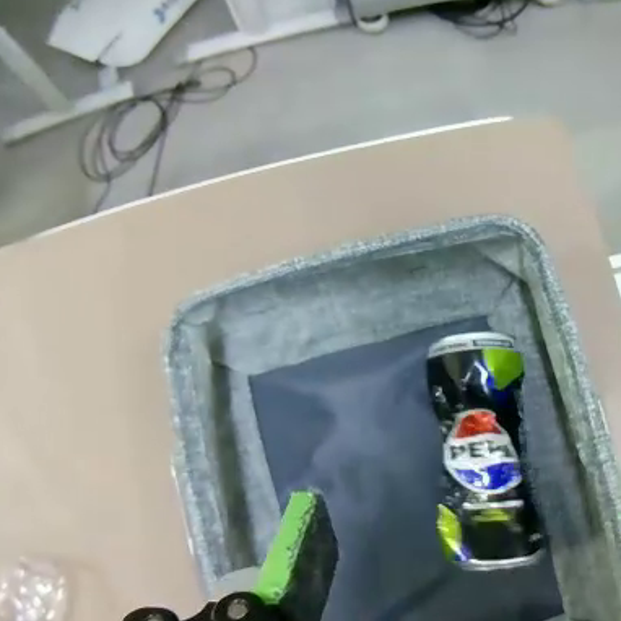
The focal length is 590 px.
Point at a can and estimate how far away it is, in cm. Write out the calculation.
Location: (490, 530)
Edge pixels: (466, 334), (495, 568)
Size in pixels = sqrt((495 - 466)**2 + (568 - 334)**2) = 236 px
Physical size ~ 13.2 cm
Distance = focal length * physical size / size in pixels = 590 * 13.2 / 236 = 33.0 cm
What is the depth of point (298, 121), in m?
1.195
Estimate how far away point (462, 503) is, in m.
0.312
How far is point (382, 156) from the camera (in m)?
0.419
